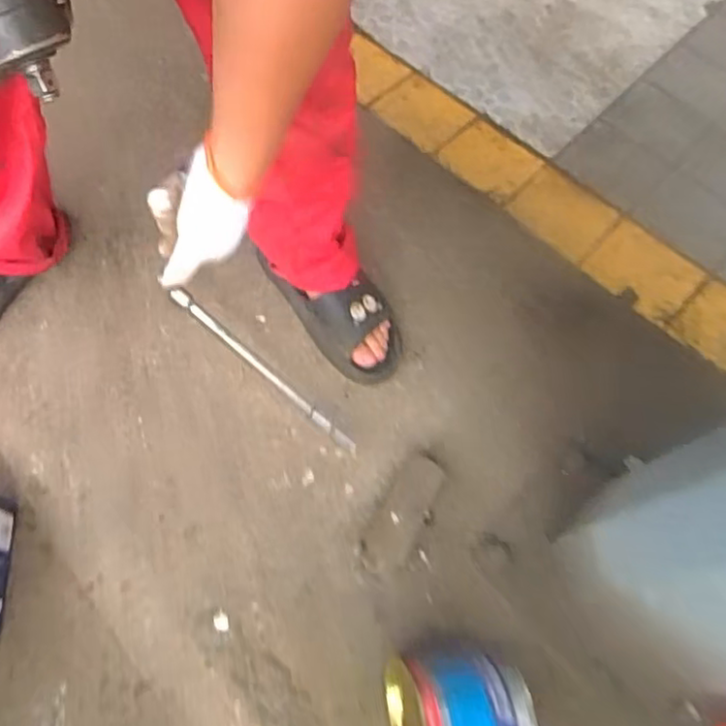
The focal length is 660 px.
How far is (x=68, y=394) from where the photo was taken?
2.858 feet

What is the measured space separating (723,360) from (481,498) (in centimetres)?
42.0

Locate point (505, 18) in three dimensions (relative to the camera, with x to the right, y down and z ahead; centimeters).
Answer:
(29.3, -72.3, 132.8)

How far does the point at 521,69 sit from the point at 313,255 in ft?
2.287

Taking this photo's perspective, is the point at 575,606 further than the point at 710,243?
No

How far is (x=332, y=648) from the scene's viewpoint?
817 millimetres

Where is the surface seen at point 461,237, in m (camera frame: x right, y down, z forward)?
(0.153, -0.209, 1.072)

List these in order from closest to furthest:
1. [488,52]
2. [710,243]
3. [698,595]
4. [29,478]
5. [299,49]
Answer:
[299,49] → [698,595] → [29,478] → [710,243] → [488,52]

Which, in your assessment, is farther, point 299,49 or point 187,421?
point 187,421

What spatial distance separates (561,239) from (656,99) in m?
0.396

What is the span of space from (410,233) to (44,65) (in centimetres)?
77.5

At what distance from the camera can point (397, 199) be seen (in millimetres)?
1104

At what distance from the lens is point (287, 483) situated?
2.881 feet

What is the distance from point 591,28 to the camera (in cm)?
134.8

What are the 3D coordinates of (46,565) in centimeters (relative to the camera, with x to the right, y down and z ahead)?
(-40.7, 25.2, 83.7)

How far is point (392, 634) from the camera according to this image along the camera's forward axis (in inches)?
32.92

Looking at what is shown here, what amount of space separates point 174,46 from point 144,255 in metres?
0.409

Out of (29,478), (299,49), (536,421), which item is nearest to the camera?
(299,49)

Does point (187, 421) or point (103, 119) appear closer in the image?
point (187, 421)

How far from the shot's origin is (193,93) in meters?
1.079

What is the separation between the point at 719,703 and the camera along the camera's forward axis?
33.07 inches

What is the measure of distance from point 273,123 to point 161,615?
618 millimetres

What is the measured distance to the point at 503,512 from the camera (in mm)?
903
